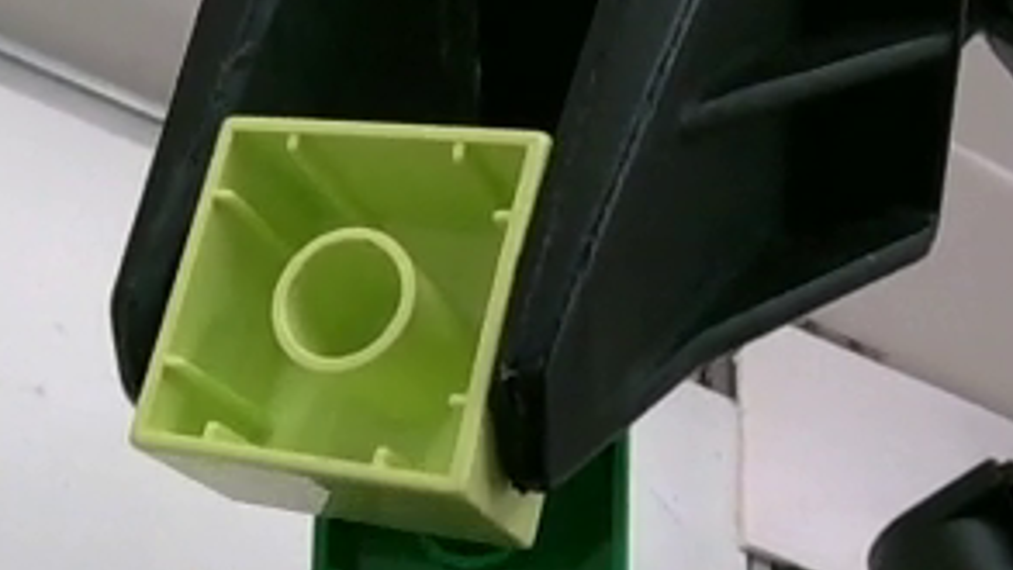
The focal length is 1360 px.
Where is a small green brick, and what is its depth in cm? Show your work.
Location: (326, 350)
Edges: (334, 515), (355, 125)
Size in pixels = √((355 - 334)² + (515 - 125)²) = 391 px
True size ≈ 3.3 cm
Distance from the camera = focal length × true size / size in pixels = 1360 × 3.3 / 391 = 11.5 cm
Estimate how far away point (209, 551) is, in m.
0.496
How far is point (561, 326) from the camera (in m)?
0.105
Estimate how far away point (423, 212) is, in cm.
11.7
